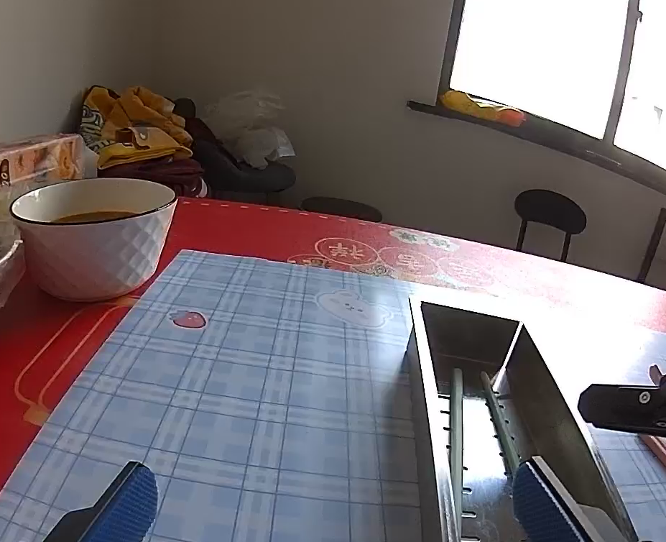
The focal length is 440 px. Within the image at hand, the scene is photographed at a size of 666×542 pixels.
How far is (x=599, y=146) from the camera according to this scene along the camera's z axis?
1369mm

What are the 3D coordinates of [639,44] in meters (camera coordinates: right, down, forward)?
(1.154, -0.926, 1.232)

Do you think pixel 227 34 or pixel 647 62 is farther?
pixel 647 62

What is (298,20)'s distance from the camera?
1145 mm

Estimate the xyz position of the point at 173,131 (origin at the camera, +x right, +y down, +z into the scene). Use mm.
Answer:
(-335, -305, 872)

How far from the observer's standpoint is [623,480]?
21.4 cm

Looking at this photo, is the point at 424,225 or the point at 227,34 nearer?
the point at 227,34

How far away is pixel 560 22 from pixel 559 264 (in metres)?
1.158

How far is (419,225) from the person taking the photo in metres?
1.354

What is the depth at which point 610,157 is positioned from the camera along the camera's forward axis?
1375 mm

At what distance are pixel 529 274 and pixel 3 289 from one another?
0.573m

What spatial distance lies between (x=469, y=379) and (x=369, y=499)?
13.7 cm

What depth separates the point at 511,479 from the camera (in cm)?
20.9

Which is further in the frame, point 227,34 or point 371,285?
point 227,34

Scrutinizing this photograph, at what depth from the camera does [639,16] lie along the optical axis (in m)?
1.176

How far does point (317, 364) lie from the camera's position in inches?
11.31

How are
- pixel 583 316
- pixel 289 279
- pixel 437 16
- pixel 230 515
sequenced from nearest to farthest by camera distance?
1. pixel 230 515
2. pixel 289 279
3. pixel 583 316
4. pixel 437 16

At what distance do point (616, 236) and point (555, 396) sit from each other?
1454mm

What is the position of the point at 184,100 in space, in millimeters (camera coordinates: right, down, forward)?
(-391, -466, 1082)

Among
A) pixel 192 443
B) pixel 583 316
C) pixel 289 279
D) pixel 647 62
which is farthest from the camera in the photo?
pixel 647 62

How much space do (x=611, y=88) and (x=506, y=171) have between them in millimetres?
612

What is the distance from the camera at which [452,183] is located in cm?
131.2

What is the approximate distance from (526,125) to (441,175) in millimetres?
332
